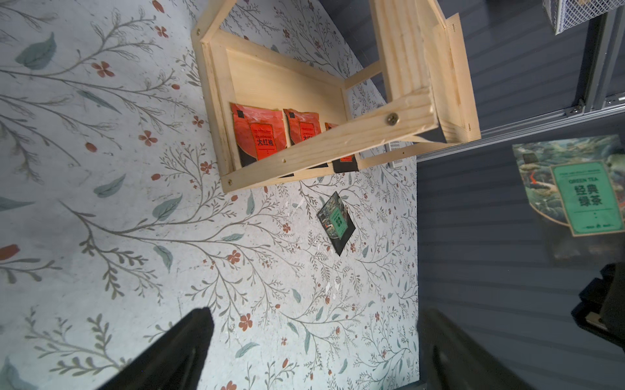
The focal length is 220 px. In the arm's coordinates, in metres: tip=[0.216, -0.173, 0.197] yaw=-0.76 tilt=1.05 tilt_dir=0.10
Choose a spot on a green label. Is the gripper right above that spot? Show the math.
Green label: pixel (337, 220)
Spot straight below the gripper: (170, 282)
Offset right in the picture ≈ 0.262 m
Offset up in the picture ≈ 0.082 m
Picture right, in the arm's axes = (cos(yaw), sin(yaw)) = (cos(-0.76), sin(-0.76)) = (0.725, -0.689)
Picture up, in the arm's axes = (-sin(yaw), cos(yaw)) = (0.689, 0.725)
Move = offset right × picture right + offset up × picture up = 0.262 × (0.725, -0.689) + 0.082 × (0.689, 0.725) = (0.246, -0.121) m
New position = tip + move = (0.216, -0.173) + (0.246, -0.121) = (0.462, -0.294) m
Length of the move = √(0.246² + (-0.121)²) = 0.274 m
Lined up (within 0.02 m)? 0.274 ≥ 0.02, so no
